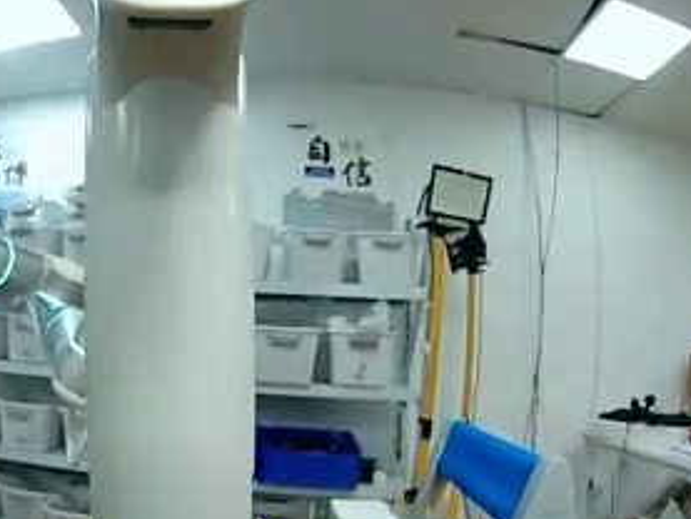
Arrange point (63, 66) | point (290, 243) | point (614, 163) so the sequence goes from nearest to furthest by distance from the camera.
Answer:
1. point (290, 243)
2. point (63, 66)
3. point (614, 163)

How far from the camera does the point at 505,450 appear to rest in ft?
1.593

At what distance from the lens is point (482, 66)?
2757 mm

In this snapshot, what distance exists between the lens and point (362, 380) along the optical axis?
6.986 feet

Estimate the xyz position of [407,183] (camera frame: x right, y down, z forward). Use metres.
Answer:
(0.358, -0.421, 2.910)

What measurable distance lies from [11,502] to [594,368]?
10.657ft

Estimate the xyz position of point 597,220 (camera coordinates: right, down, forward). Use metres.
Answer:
(1.612, -0.288, 3.050)

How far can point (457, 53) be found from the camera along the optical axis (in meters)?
2.652

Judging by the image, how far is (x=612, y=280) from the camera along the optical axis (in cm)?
299.4

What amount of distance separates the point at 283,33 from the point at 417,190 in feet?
3.570

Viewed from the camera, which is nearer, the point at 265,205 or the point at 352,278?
the point at 352,278

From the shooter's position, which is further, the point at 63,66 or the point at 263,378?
the point at 63,66

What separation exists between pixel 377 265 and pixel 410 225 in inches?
25.76

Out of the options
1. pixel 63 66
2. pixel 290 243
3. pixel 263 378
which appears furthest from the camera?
pixel 63 66

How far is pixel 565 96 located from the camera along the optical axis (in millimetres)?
2996

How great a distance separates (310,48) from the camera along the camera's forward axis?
2656 mm

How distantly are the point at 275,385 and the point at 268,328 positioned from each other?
0.240 m

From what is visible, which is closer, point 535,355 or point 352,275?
point 352,275

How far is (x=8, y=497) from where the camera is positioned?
186.7 cm

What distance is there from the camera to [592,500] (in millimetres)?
2664

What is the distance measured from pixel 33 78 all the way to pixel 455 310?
9.039 ft

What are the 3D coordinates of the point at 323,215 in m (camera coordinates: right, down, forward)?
(-0.114, -0.230, 2.800)

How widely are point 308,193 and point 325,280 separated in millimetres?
726
